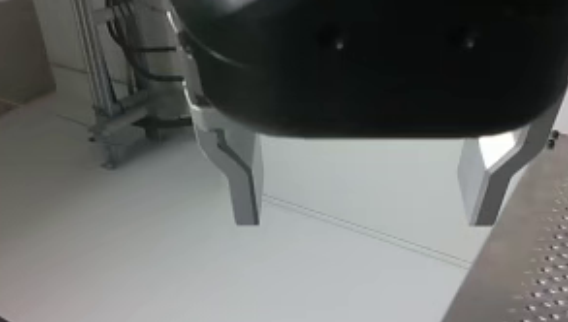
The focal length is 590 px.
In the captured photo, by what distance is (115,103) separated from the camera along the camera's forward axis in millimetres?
2021

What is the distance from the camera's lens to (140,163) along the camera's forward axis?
209.5cm

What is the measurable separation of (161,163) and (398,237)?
2.965 feet

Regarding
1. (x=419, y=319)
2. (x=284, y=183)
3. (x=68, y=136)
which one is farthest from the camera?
(x=68, y=136)

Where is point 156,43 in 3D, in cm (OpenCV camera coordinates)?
(-43.3, -39.8, 204.7)

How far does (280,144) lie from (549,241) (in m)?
1.16

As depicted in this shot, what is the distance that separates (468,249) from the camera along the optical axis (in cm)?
150.4

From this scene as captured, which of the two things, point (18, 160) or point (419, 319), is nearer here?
point (419, 319)

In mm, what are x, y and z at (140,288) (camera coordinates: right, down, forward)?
(-373, 332, 1554)

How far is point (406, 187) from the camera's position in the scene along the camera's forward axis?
152.4 cm

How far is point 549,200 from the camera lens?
2.134 ft

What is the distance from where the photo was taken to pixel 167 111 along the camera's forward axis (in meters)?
2.17

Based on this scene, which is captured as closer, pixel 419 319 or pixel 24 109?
pixel 419 319

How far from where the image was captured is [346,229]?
171.1 centimetres

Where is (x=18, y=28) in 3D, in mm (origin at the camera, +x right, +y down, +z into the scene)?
(-1055, -528, 2441)

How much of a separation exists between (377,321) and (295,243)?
1.178 feet

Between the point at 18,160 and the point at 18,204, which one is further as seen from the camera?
the point at 18,160

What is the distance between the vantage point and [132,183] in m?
1.99

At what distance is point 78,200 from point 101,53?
47.7 cm

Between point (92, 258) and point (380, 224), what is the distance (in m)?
0.81

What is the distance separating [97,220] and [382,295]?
898 millimetres

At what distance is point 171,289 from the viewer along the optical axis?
153.6 cm

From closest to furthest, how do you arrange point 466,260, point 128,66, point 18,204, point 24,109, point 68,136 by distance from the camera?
point 466,260
point 18,204
point 128,66
point 68,136
point 24,109
